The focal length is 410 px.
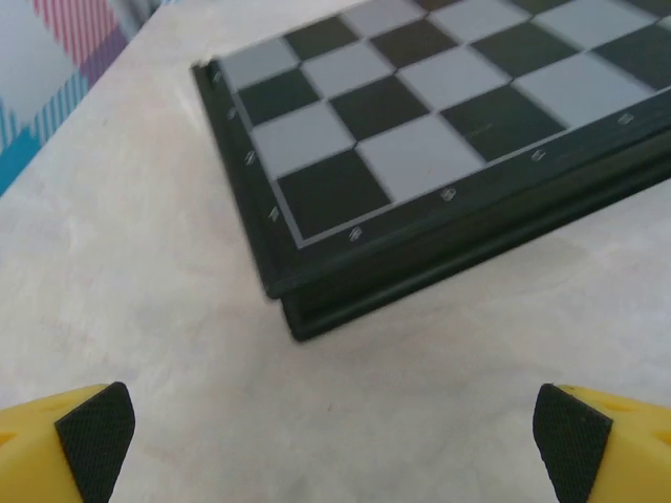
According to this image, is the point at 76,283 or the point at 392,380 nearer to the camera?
the point at 392,380

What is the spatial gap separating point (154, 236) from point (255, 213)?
92 mm

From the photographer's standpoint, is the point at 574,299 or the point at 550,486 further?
the point at 574,299

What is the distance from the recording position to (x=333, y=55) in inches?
9.08

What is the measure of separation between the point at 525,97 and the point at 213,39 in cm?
28.2

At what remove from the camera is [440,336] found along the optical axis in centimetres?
16.9

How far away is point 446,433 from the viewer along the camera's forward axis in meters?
0.148

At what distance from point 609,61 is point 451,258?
117 millimetres

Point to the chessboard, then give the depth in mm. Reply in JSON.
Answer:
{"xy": [440, 157], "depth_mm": 170}

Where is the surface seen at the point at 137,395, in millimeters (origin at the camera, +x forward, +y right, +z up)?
(179, -84, -63)

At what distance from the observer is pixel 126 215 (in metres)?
0.247

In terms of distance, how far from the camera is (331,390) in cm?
16.5

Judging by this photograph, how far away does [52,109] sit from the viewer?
37.7 cm

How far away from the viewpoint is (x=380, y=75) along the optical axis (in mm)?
212

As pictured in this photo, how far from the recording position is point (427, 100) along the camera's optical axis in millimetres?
194

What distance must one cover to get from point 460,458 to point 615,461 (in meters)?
0.084

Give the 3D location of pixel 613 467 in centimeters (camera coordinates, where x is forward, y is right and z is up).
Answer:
(6.8, 4.8, -3.6)

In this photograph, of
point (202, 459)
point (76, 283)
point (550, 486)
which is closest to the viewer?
point (550, 486)
